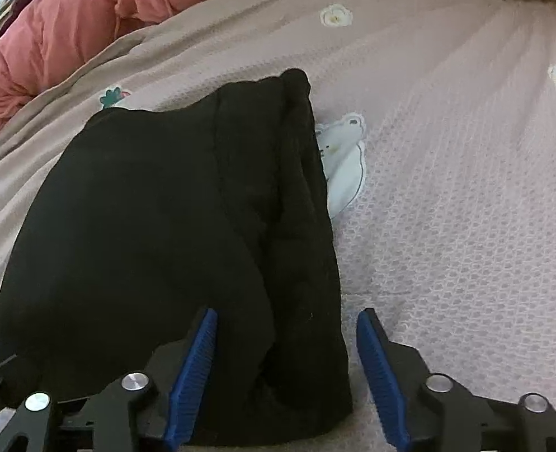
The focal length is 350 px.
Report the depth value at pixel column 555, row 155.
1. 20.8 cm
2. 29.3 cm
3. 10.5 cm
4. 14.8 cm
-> 4
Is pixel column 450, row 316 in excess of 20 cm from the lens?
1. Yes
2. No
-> 2
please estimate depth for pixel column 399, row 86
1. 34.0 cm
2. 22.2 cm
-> 2
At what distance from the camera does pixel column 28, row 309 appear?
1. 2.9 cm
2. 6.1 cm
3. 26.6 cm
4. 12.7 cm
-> 4
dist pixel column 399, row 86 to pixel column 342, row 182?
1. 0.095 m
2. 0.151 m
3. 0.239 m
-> 1
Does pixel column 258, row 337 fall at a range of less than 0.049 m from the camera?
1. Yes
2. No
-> 2
